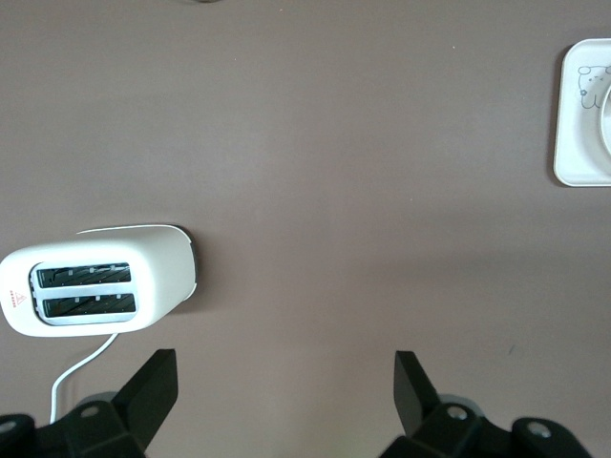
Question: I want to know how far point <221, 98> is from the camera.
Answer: 59.6 cm

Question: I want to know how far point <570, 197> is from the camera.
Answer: 59.7 cm

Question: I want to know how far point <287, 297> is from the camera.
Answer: 63.8 cm

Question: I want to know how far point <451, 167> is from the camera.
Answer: 59.8 cm

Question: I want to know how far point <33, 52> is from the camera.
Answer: 59.6 cm

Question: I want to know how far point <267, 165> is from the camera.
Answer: 60.8 cm

